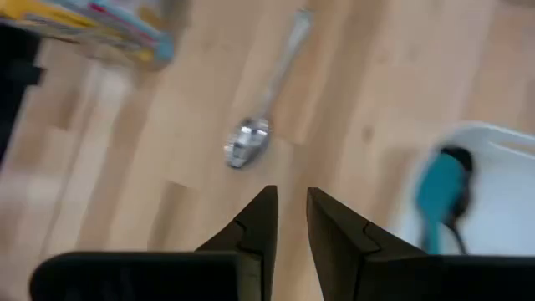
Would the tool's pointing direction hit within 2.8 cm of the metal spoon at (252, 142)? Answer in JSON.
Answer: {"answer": false}
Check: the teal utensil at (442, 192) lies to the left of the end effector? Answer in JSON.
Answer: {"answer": false}
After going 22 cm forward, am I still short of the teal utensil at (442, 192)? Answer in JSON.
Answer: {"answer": false}
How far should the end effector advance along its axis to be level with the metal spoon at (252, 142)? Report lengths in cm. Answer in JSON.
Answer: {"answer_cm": 16.0}
